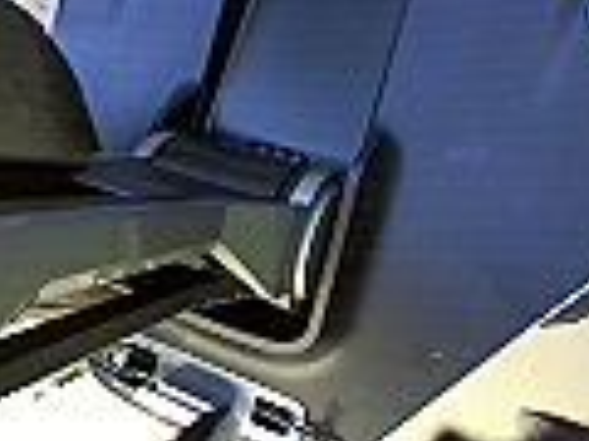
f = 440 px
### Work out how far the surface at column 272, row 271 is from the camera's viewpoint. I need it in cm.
Approximately 32.9 cm

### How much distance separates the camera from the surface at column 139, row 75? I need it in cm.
Approximately 50.8 cm

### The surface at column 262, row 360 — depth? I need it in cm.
Approximately 44.6 cm

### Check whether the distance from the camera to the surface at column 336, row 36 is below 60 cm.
Yes

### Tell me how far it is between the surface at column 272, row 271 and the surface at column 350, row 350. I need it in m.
Approximately 0.135 m

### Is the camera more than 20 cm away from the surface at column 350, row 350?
Yes

